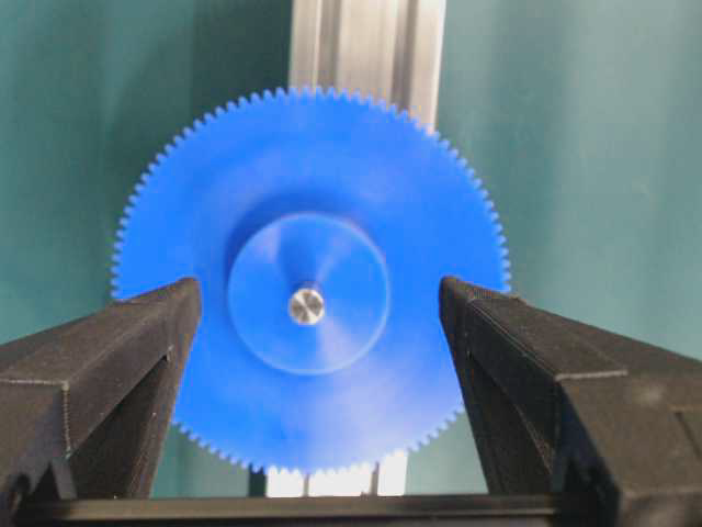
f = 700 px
Set the gripper width for the shaft: how wide is it, in inches?
Maybe 0.4 inches.
